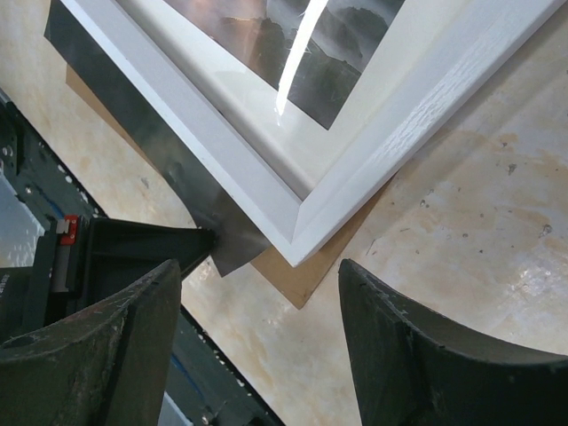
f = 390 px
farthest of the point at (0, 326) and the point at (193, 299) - the point at (193, 299)
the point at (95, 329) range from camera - 8.0 centimetres
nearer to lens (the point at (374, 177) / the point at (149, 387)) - the point at (149, 387)
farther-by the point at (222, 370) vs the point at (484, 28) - 20.3 centimetres
